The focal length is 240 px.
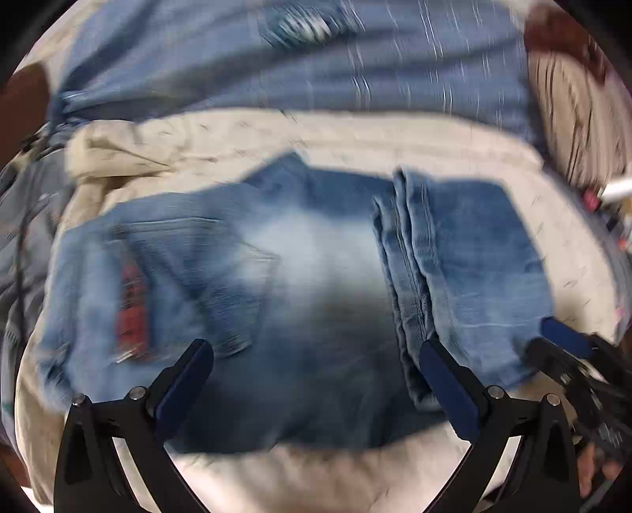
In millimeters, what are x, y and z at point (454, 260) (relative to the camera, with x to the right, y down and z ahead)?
(108, -8, 165)

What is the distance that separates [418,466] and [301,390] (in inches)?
3.77

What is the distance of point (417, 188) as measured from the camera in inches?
6.88

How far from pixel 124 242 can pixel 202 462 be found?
16.1 cm

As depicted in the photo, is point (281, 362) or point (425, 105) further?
point (425, 105)

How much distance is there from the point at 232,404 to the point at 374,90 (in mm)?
429

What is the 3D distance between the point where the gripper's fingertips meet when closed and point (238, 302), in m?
0.05

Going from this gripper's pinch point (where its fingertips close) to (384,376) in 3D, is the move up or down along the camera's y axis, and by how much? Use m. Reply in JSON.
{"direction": "down", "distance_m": 0.026}

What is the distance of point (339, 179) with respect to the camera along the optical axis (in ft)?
0.69

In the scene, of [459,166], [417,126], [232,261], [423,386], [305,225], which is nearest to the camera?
[423,386]

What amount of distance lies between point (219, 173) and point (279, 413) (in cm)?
26.7

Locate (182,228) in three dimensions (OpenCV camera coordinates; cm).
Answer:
(-10.0, -3.2, 16.1)

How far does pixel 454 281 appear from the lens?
6.23 inches

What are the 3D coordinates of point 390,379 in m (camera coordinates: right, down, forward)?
(0.044, 0.063, 0.126)

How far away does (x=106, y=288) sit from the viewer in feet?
0.38

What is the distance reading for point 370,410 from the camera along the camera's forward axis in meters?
0.11

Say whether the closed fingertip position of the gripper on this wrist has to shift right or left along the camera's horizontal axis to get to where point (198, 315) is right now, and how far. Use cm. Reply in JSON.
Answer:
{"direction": "left", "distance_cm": 7.0}

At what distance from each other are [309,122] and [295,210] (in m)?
0.21

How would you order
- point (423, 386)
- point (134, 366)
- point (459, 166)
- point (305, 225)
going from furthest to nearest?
point (459, 166)
point (305, 225)
point (423, 386)
point (134, 366)

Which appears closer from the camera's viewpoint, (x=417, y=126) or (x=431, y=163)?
(x=431, y=163)

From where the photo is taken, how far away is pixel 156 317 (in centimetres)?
11.8

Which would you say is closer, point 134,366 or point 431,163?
point 134,366

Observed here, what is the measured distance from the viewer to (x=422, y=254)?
16.7cm

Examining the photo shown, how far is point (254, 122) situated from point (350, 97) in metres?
0.15

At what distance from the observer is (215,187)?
18.7cm

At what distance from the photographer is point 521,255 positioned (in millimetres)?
161

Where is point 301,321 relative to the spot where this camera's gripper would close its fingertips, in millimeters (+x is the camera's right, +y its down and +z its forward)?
(-8, -4, 15)
